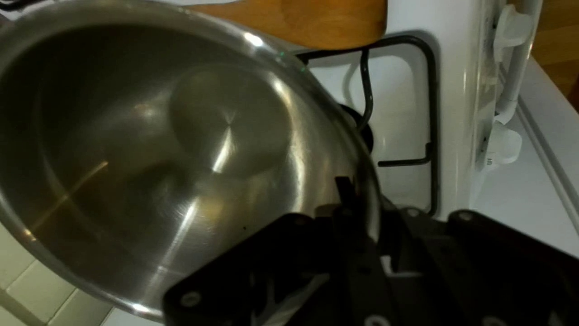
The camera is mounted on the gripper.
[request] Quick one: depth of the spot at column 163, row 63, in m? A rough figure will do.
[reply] 0.17 meters
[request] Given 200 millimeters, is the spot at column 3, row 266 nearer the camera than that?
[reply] nope
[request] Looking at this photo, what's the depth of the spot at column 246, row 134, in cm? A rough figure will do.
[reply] 21 centimeters
